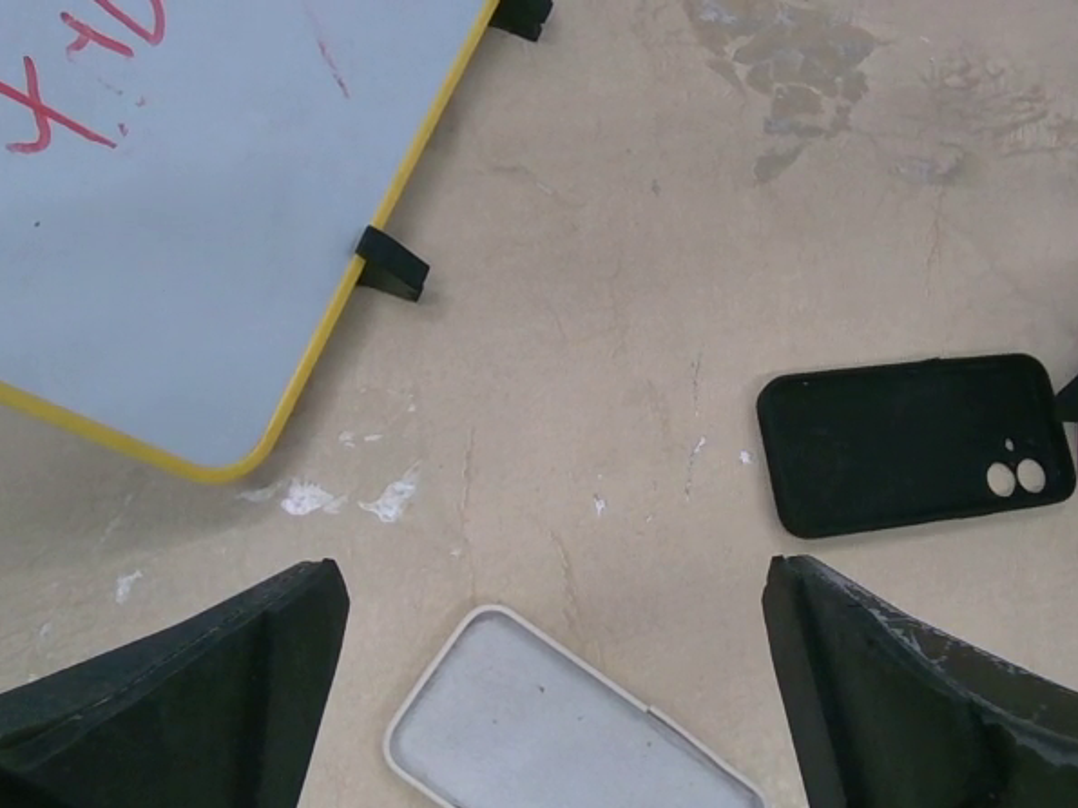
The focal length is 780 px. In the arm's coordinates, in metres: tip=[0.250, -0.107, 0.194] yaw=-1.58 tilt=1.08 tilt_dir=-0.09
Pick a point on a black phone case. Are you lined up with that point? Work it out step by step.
Black phone case: pixel (888, 435)
Where the gripper would land if lowered straight down: (508, 604)
Error right in the image: about 0.176 m
Error up in the image: about 0.080 m
Image right, in the arm's axes = (cos(yaw), sin(yaw)) = (cos(-1.58), sin(-1.58)) = (-0.009, -1.000)
Image up, in the arm's axes = (-sin(yaw), cos(yaw)) = (1.000, -0.009)
Move = error right * image right + error up * image up = 0.176 * (-0.009, -1.000) + 0.080 * (1.000, -0.009) = (0.078, -0.177) m
Target = tip + move = (0.250, -0.107) + (0.078, -0.177) = (0.328, -0.284) m
Distance to move = sqrt(0.078^2 + (-0.177)^2) = 0.193 m
Lined up (within 0.02 m)? 0.193 >= 0.02, so no
